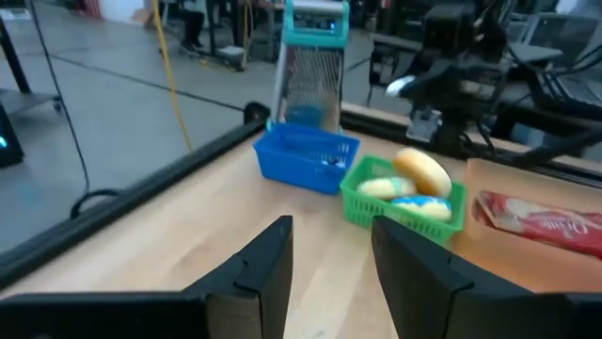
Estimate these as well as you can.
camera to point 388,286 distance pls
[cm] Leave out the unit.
9.0
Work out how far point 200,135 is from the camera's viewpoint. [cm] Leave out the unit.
250.2
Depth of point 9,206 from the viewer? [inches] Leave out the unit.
62.3
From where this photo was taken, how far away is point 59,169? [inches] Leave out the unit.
74.9
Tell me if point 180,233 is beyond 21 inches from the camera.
nope
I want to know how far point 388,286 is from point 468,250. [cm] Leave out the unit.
32.5
